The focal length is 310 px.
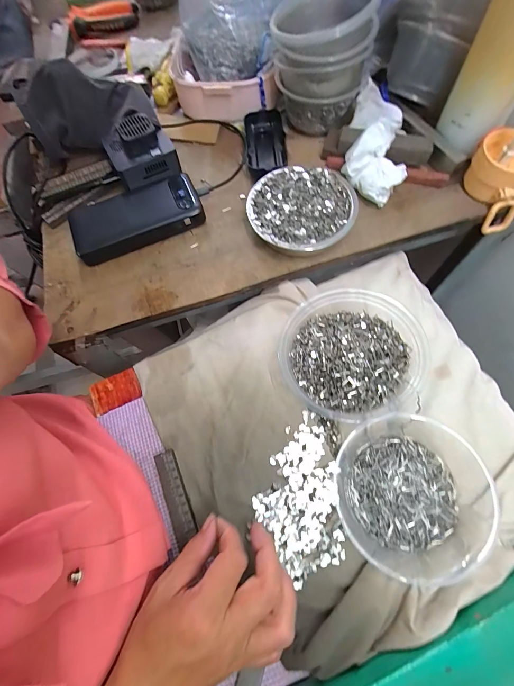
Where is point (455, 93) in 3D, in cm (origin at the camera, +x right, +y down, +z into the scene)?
(22.7, -28.4, 36.0)

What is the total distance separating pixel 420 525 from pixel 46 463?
0.29m

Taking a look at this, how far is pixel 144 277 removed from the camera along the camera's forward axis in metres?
0.37

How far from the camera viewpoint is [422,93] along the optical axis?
406mm

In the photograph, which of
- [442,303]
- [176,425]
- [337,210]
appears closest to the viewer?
[176,425]

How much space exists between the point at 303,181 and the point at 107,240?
236 mm

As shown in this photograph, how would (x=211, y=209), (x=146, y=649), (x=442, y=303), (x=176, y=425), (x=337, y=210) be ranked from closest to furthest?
(x=146, y=649) → (x=176, y=425) → (x=337, y=210) → (x=211, y=209) → (x=442, y=303)

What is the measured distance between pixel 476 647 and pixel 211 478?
22.5cm

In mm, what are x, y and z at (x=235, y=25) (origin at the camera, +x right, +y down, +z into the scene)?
(-26, -379, 376)

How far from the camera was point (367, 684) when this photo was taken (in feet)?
0.69

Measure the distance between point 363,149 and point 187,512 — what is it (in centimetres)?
43.4

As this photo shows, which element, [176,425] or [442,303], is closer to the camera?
[176,425]

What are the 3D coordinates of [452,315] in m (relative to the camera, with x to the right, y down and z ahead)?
(0.339, -0.048, 0.544)

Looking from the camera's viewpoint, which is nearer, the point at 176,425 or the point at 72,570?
the point at 72,570

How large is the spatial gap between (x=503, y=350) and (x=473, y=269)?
0.484 ft

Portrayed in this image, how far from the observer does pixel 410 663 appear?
8.39 inches

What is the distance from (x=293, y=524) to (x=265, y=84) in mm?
506

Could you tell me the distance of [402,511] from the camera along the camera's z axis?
26.9cm

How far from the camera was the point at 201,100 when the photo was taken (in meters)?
0.42

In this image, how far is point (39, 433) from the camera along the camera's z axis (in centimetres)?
21.1

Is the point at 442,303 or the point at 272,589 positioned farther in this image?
the point at 442,303

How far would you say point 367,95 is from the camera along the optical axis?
15.90 inches

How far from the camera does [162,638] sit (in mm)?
195
